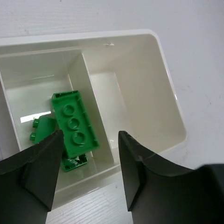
Q: What margin of depth does point (118, 62) have over the green brick at (74, 123)? Reply in plain English.
A: The gap is 6.0 centimetres.
Q: Would you say point (15, 114) lies more than 14 centimetres from where the camera is? Answer yes or no.
A: Yes
Q: In terms of depth, which comes first from the camera: point (154, 40) or point (156, 22)? Reply in plain English.
A: Looks like point (154, 40).
Q: Camera-wise, point (78, 70) or point (42, 45), which is closer? Reply in plain English.
A: Point (42, 45).
Q: Point (9, 10) is how far from the camera? Reply in plain English.
A: It's 23.7 centimetres away.
Q: Length of the straight line joining point (156, 22) and the green brick at (74, 123)? Reply in plain English.
A: Roughly 27.4 centimetres in a straight line.
